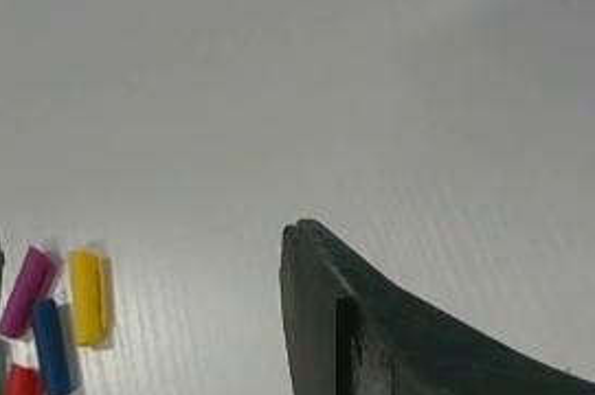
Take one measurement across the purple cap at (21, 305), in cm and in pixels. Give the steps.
True size: about 4.0 cm
Edge pixels: (10, 336), (43, 252)
Apparent size = sqrt((43 - 10)^2 + (336 - 252)^2) = 90 px
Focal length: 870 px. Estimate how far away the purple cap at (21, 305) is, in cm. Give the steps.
Distance = focal length * true size / apparent size = 870 * 4.0 / 90 = 38.7 cm
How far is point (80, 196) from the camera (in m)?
0.403
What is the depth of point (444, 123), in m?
0.342
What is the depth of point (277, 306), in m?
0.346
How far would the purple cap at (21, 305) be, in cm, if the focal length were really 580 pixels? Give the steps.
Distance = focal length * true size / apparent size = 580 * 4.0 / 90 = 25.8 cm
